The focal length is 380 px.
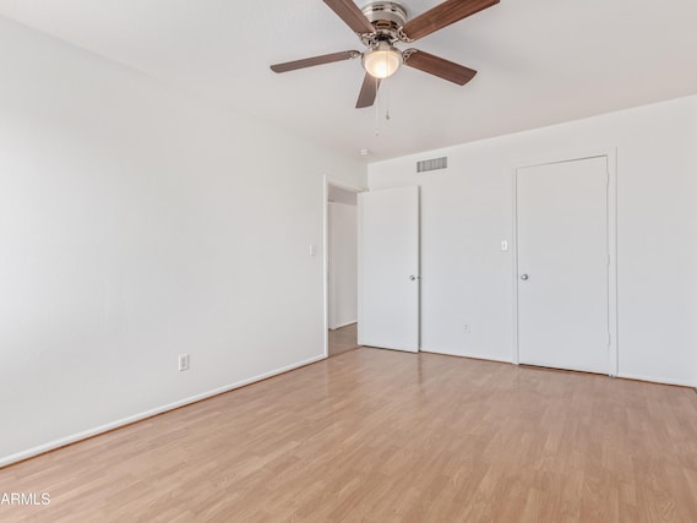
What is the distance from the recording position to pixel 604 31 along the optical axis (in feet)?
7.10

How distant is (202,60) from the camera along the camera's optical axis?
251 centimetres

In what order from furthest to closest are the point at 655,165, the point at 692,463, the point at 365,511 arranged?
the point at 655,165, the point at 692,463, the point at 365,511

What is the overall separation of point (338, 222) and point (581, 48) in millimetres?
4369

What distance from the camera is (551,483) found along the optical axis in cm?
185

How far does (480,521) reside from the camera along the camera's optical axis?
160cm

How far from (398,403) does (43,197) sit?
2725mm

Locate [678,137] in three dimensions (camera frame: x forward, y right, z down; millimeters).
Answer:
(3171, 2822, -1059)

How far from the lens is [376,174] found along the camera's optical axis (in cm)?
503

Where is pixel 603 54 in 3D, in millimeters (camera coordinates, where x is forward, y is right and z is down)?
(2421, 1661, -1349)

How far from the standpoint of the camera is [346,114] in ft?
11.1

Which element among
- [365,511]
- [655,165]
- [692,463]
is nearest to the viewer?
[365,511]

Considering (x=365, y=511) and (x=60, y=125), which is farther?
(x=60, y=125)

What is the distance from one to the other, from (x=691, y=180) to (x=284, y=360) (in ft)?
13.1

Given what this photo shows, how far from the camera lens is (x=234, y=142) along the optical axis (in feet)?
10.9

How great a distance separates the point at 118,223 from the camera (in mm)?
2555

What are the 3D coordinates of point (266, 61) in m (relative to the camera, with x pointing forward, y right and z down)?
(2.50, -0.54, -1.33)

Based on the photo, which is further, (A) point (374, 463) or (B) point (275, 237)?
(B) point (275, 237)

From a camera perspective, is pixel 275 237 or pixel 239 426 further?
pixel 275 237

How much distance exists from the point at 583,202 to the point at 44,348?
4385mm

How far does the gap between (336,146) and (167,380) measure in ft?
9.63

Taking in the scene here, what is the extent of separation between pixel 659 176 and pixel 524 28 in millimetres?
2125

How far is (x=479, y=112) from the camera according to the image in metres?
3.37
